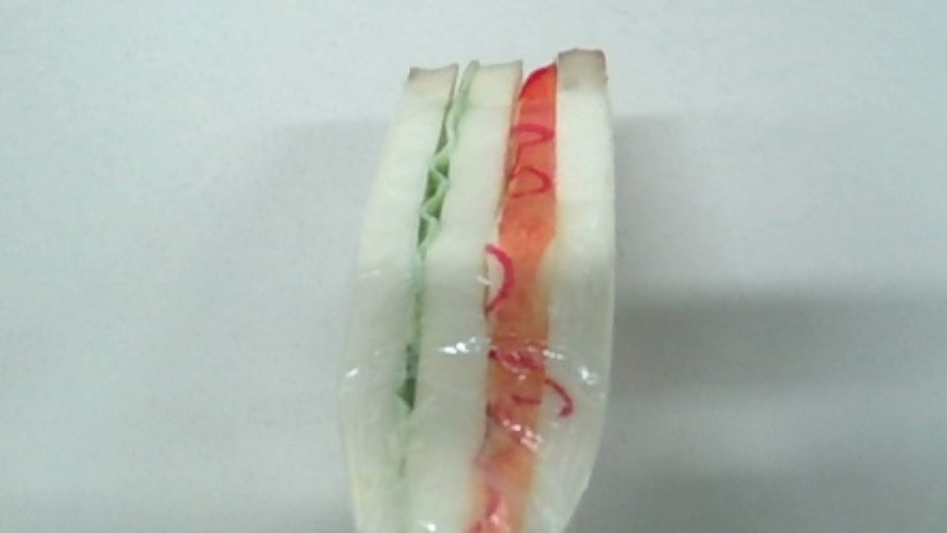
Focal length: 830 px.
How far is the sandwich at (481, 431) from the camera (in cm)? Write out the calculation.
Physical span ≈ 4.6 cm
Edge pixels: (339, 421), (599, 440)
Span in the image = √((599 − 339)² + (440 − 421)²) = 261 px
Depth = focal length × physical span ÷ span in the image = 830 × 4.6 ÷ 261 = 14.6 cm
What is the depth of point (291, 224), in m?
0.25
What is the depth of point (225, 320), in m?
0.25
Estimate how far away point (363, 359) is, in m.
0.15
